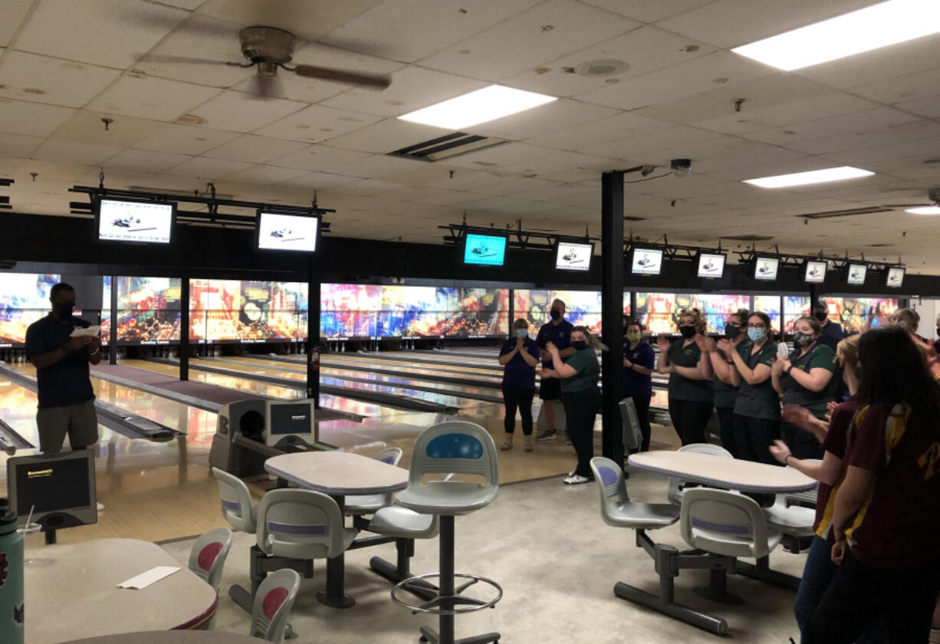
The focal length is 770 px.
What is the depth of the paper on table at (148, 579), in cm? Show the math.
Endpoints: (117, 585), (180, 568)
Real span: about 17.9 cm
Span in the image = sqrt((180 - 117)^2 + (585 - 568)^2) = 65 px
Distance from the camera = focal length * real span / span in the image = 770 * 17.9 / 65 = 212.0 cm
